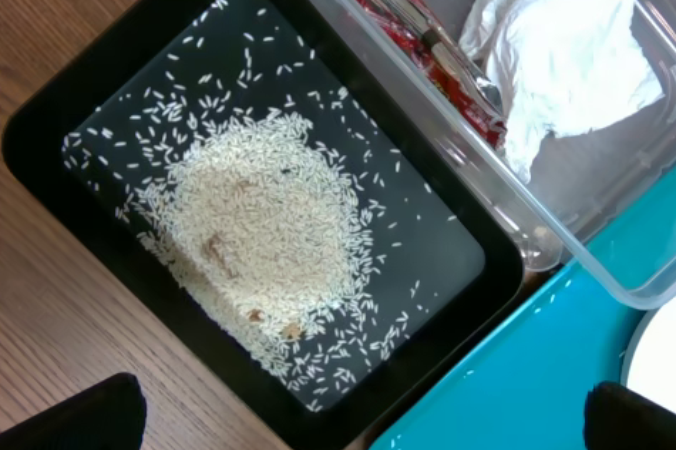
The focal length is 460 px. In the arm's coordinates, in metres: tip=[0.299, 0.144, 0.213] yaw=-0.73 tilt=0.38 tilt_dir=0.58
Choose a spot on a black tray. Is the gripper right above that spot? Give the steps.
Black tray: at (316, 433)
Spot straight below the gripper: (333, 258)
Error right in the picture ≈ -0.011 m
Error up in the picture ≈ -0.118 m
Picture right, in the arm's axes = (cos(yaw), sin(yaw)) = (cos(-0.73), sin(-0.73)) = (0.745, -0.667)
Picture up, in the arm's axes = (-sin(yaw), cos(yaw)) = (0.667, 0.745)
Move = error right × picture right + error up × picture up = -0.011 × (0.745, -0.667) + (-0.118) × (0.667, 0.745) = (-0.087, -0.081) m
New position = tip + move = (0.299, 0.144) + (-0.087, -0.081) = (0.212, 0.063) m
Length of the move = √((-0.087)² + (-0.081)²) = 0.119 m
Lined up (within 0.02 m)? 0.119 ≥ 0.02, so no
